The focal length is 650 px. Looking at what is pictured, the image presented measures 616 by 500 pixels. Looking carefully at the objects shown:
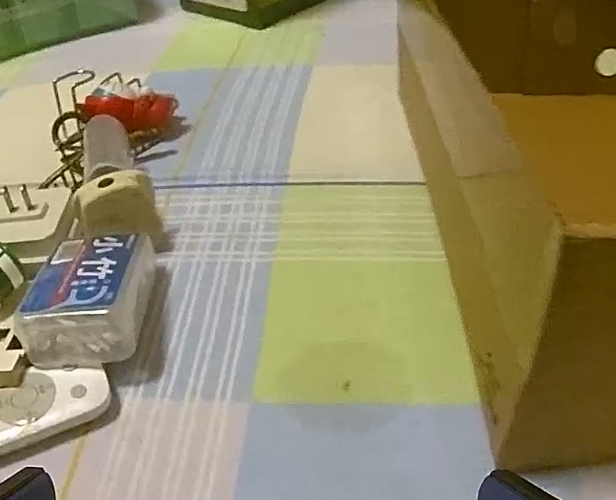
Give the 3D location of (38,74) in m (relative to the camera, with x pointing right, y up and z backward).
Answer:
(-0.263, 0.179, -0.595)

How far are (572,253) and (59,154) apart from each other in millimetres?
408

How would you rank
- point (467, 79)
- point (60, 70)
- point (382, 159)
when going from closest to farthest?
point (467, 79), point (382, 159), point (60, 70)

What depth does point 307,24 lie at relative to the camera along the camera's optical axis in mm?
631

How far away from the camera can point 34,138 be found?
501mm

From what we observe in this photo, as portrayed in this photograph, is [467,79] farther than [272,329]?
No

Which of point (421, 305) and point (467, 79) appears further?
point (421, 305)

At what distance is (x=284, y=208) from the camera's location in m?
0.41

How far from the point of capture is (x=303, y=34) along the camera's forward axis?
2.012 feet

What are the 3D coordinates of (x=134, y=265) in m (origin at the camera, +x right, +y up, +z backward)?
(-0.087, -0.007, -0.323)

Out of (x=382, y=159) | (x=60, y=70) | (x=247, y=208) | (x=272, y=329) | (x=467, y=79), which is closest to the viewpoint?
(x=467, y=79)

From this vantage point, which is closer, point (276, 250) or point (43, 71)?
point (276, 250)

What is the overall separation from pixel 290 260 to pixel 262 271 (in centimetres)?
1.7

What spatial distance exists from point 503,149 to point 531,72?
30.6cm

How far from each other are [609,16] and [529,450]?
1.208 ft

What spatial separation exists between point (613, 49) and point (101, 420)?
1.532 feet

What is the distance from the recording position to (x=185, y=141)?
0.47 meters

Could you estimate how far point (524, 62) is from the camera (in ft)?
1.58

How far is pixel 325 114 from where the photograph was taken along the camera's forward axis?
0.49m

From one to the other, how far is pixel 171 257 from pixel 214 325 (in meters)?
0.06

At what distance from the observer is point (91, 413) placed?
0.28 m

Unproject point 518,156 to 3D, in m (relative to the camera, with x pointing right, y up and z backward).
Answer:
(0.069, 0.031, -0.207)

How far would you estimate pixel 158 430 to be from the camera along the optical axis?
0.29 meters
